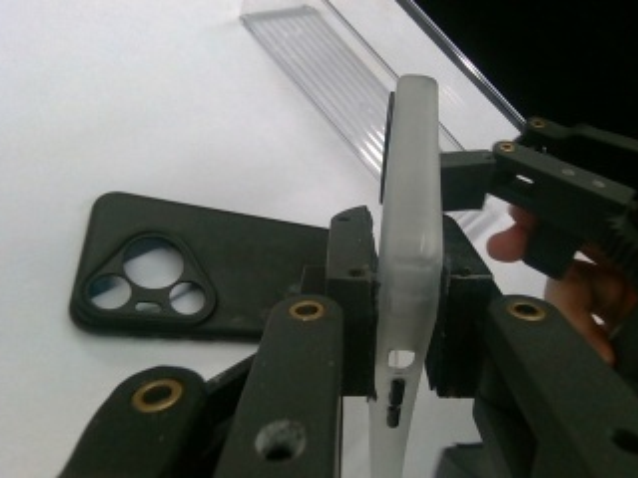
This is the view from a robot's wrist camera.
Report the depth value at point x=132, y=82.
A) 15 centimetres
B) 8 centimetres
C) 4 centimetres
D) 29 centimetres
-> D
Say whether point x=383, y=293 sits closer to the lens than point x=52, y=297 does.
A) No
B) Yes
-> B
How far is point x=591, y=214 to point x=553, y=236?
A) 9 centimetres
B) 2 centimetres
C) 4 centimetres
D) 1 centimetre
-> B
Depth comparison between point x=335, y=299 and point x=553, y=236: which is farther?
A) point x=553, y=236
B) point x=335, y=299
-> A
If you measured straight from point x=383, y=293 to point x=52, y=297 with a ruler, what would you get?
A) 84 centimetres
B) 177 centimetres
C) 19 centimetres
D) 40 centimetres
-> C
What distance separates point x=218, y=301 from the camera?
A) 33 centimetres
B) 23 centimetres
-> B
